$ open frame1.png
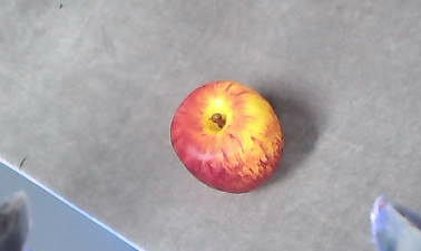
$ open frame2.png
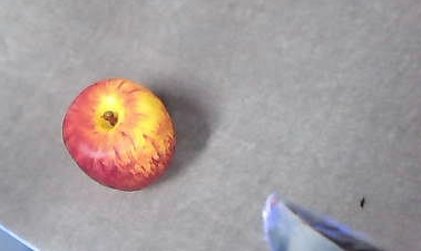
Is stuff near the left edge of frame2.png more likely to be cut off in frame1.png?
No.
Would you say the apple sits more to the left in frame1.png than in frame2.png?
No.
